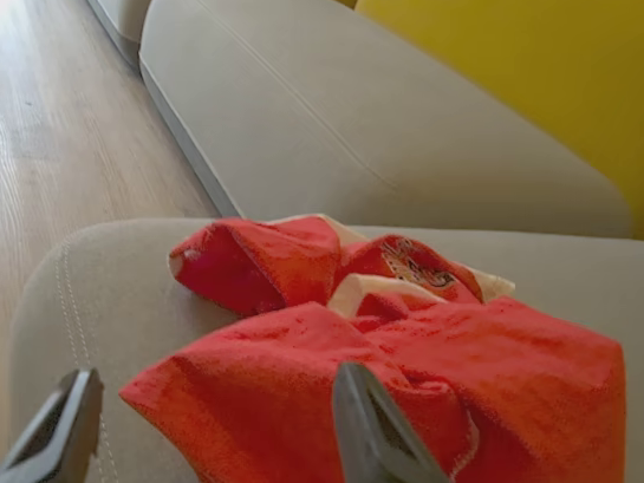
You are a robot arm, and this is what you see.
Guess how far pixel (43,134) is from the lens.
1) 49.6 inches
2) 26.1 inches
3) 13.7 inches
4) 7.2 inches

1

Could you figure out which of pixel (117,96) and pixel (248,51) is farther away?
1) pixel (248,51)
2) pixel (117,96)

2

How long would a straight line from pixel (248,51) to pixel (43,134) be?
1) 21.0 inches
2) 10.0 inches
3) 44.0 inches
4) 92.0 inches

1

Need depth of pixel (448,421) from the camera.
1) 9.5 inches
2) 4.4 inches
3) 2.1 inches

1

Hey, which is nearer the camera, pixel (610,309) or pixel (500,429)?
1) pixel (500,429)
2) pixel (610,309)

1

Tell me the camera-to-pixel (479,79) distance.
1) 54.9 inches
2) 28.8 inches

1

